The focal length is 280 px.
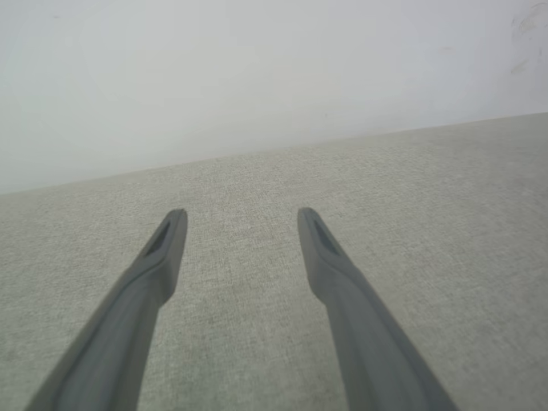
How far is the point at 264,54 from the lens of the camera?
0.438 m

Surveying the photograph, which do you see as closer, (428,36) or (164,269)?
(164,269)

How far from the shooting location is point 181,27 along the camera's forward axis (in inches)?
15.25

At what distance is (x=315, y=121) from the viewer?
526 mm

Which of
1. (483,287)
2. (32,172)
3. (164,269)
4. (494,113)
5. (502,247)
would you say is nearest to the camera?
(164,269)

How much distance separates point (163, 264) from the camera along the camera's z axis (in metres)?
0.083

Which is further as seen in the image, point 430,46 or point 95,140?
point 430,46

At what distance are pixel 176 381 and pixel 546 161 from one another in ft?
1.230

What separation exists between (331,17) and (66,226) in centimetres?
46.8

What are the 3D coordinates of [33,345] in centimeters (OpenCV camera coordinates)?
(-12.5, 7.3, 13.4)

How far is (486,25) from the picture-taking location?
0.514 m

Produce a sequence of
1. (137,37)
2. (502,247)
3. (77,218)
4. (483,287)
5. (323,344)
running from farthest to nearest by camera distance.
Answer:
1. (137,37)
2. (77,218)
3. (502,247)
4. (483,287)
5. (323,344)

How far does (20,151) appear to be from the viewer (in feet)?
1.371

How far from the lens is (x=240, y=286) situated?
163 mm

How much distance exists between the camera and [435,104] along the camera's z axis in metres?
0.579

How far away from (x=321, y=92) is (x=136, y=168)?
0.359 meters

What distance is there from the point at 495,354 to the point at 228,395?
12.2cm

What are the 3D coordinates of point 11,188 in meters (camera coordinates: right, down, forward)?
(-0.459, -0.029, 0.444)

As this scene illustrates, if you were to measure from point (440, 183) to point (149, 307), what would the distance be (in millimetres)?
252

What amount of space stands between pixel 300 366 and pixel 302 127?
1.502 ft

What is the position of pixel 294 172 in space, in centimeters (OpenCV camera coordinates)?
(2.0, -3.3, 27.6)

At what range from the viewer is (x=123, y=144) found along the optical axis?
455mm
